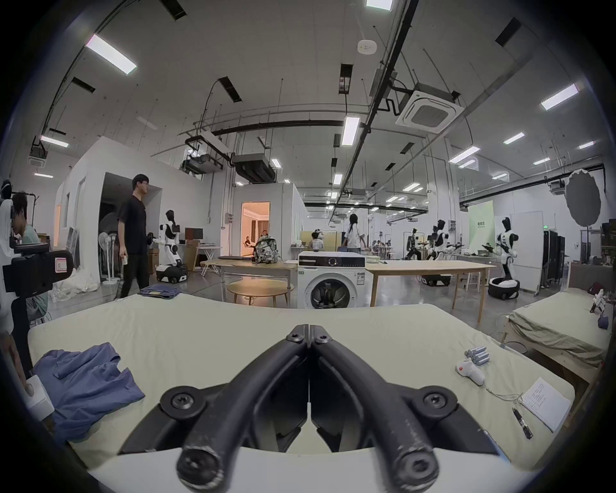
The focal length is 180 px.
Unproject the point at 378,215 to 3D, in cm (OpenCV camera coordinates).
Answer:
(324.1, -144.7, 792.4)

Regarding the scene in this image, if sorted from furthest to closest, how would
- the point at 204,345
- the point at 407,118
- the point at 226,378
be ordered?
the point at 407,118, the point at 204,345, the point at 226,378

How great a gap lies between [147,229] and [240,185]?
3.849 metres

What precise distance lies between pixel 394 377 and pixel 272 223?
21.435 ft

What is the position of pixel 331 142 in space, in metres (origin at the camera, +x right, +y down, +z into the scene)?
(1.008, -4.513, 7.042)

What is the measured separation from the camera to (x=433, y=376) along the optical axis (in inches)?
15.06

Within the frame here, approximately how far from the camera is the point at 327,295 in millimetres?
1600

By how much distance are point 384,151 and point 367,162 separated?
47.18 inches

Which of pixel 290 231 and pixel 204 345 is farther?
pixel 290 231

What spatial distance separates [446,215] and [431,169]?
1850mm

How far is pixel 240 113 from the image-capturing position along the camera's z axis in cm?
485.9

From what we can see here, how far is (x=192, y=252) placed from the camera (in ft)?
14.713

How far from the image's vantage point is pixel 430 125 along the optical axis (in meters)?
2.505

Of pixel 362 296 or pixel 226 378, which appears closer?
pixel 226 378

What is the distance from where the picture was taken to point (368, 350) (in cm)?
59.7

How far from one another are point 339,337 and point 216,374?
1.663 feet

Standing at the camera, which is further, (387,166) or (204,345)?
(387,166)

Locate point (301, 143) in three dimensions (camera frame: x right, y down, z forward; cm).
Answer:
(-30.1, -452.8, 718.6)

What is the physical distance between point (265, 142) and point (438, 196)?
7.296 metres

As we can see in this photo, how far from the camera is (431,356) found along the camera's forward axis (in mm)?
491

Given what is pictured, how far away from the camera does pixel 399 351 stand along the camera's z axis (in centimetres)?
56.2

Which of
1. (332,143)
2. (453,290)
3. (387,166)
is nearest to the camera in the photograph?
(453,290)

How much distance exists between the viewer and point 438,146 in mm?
5241
